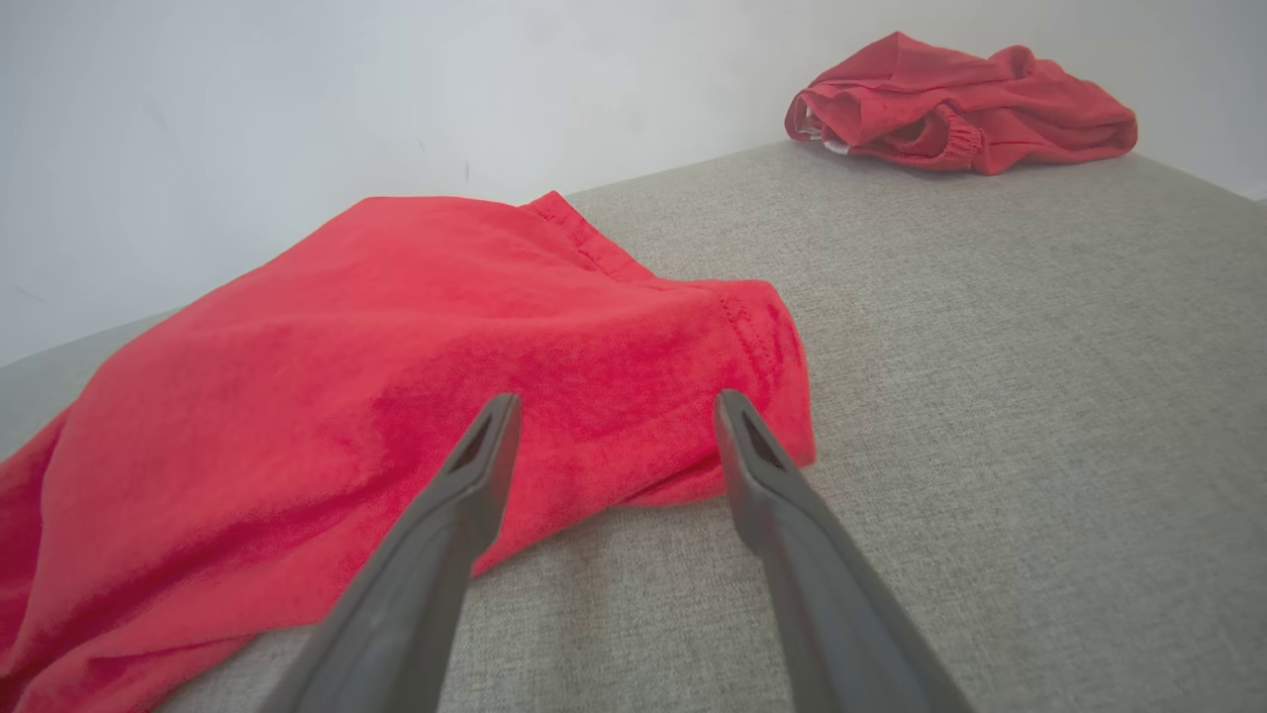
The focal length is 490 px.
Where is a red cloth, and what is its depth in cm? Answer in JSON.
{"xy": [930, 107], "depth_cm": 25.3}
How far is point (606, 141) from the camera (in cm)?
50.5
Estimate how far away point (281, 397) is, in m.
0.175
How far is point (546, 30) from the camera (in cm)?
44.2
